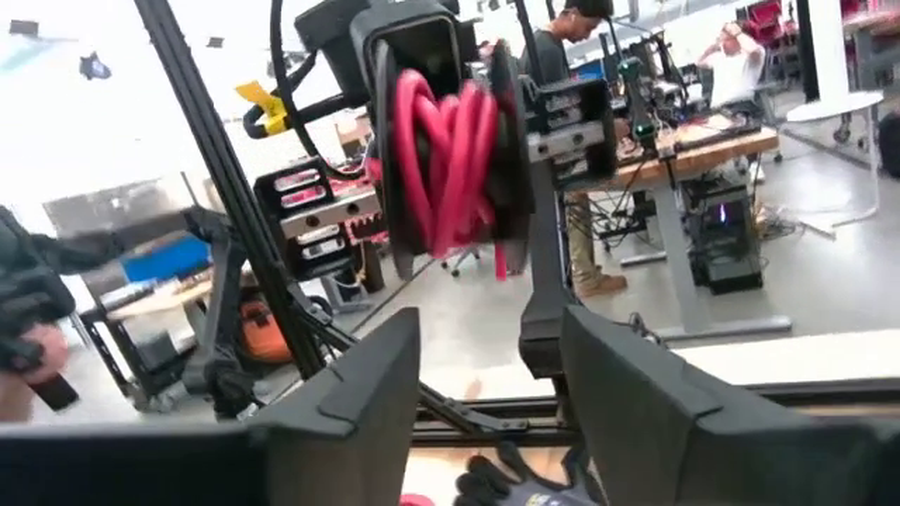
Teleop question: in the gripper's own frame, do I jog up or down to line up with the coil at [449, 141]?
Up.

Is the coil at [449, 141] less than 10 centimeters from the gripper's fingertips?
Yes.

